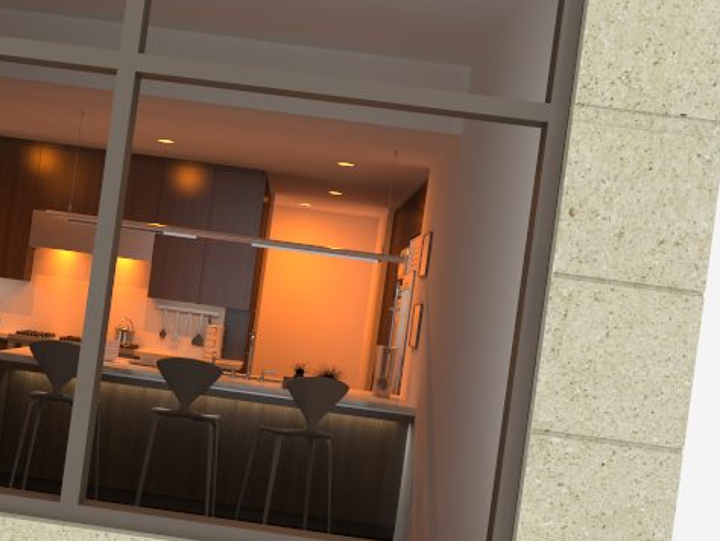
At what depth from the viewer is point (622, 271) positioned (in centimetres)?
465

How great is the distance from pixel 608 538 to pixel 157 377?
175 inches

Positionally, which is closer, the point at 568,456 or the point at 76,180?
the point at 568,456

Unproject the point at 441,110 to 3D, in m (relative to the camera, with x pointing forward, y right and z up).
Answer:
(4.76, 0.28, 0.56)

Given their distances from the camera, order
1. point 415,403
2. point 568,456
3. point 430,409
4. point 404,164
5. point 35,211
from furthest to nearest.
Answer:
point 35,211 → point 404,164 → point 415,403 → point 430,409 → point 568,456

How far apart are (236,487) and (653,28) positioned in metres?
5.04

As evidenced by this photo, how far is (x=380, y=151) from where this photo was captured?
9.34m

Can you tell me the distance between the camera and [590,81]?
4666 millimetres

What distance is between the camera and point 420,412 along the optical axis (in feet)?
27.2

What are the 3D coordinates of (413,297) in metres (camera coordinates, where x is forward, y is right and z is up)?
(9.82, 0.39, -0.19)

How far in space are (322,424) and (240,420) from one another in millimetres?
542

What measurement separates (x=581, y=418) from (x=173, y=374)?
4.19m

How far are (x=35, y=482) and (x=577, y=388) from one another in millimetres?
5223

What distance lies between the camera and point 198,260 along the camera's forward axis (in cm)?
1153

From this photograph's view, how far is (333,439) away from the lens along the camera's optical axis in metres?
8.87

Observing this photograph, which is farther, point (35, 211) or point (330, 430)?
point (35, 211)

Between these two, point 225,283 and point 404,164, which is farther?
point 225,283

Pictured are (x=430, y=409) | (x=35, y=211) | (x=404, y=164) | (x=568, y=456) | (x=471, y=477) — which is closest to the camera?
(x=568, y=456)

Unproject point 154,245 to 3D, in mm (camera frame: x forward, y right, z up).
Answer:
(11510, -1771, 217)

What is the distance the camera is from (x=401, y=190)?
11912 millimetres

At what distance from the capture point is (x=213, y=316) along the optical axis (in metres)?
11.8

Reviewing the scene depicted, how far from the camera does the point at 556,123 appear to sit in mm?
4735

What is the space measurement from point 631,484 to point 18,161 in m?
8.02
